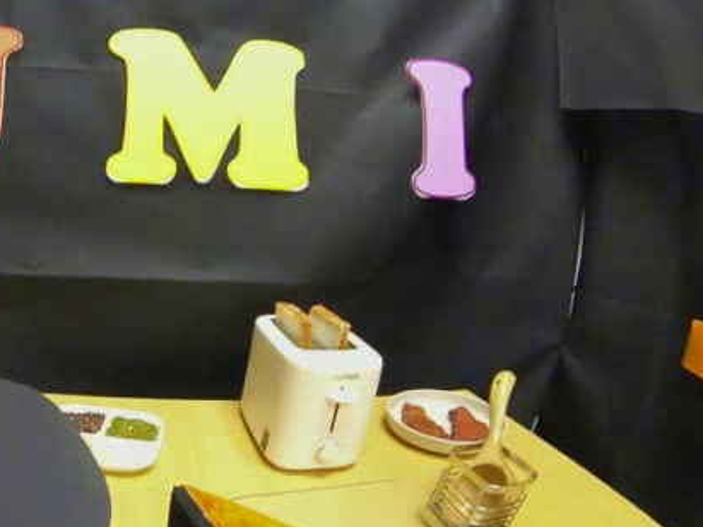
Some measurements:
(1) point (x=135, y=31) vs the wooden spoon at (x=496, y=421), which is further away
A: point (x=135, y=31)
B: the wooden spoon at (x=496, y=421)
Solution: A
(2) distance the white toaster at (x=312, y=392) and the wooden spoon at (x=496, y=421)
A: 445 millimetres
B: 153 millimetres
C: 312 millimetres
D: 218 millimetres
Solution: D
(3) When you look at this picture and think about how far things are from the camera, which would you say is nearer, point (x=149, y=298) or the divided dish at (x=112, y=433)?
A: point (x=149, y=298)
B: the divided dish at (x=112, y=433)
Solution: B
